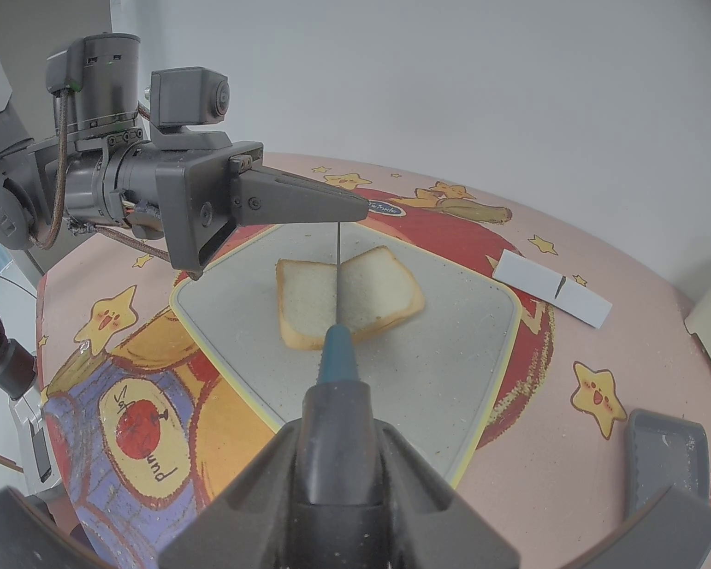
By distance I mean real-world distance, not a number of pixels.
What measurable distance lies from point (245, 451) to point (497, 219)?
37.4 cm

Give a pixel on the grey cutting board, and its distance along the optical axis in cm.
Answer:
(453, 362), 14.5 cm

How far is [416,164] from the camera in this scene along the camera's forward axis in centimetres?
41.8

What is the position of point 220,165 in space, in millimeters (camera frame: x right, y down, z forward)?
(-65, -60, 101)

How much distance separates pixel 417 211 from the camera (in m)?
0.305

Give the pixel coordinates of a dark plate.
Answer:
(666,451)

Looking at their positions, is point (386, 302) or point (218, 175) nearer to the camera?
point (218, 175)

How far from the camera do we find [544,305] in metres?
0.188

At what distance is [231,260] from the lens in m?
0.220

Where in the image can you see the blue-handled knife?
[338, 353]

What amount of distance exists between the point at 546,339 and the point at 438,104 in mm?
382

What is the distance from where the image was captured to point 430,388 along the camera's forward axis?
132 millimetres

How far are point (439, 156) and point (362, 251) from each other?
29.0 cm

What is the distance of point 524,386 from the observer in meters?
0.133

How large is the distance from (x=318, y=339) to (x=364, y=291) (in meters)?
0.050

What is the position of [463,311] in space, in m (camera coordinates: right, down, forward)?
(0.084, 0.020, 0.177)

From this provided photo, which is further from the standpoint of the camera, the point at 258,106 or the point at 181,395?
the point at 258,106

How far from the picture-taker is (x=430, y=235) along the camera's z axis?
0.261m

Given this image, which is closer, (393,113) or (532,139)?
(532,139)

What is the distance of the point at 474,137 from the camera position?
0.339 m
